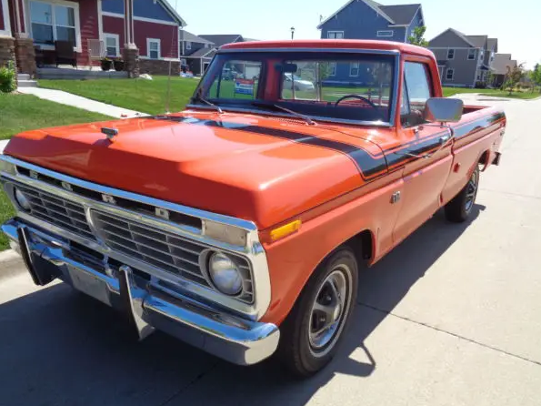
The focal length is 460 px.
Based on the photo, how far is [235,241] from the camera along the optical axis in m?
1.93

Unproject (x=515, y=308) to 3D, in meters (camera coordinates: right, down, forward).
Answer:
(1.91, 0.82, 3.65)

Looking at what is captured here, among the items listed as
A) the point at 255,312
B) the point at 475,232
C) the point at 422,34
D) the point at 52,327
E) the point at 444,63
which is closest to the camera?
the point at 255,312

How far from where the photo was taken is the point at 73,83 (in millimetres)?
14435

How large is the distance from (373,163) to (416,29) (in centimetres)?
4513

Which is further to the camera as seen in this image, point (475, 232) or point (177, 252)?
point (475, 232)

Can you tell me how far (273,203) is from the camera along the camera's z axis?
2.00m

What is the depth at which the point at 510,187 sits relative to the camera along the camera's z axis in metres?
7.54

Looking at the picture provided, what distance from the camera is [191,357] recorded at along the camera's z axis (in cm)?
289

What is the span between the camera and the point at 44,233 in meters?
2.87

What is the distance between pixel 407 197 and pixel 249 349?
1777mm

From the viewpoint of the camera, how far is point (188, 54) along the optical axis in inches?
2132

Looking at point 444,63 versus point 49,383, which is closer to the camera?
point 49,383

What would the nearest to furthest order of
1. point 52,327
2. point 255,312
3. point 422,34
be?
point 255,312
point 52,327
point 422,34

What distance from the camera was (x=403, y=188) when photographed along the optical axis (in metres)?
3.17

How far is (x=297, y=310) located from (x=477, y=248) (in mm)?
3156

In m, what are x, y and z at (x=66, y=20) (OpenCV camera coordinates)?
(-8.20, -7.34, 18.45)

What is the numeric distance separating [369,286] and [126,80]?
15295 millimetres

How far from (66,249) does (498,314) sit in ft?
10.2

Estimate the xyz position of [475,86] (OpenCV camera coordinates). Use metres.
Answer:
(27.66, -15.81, 62.72)

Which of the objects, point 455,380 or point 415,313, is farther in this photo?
point 415,313

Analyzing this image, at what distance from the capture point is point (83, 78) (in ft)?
54.2

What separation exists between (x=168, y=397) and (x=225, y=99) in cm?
235
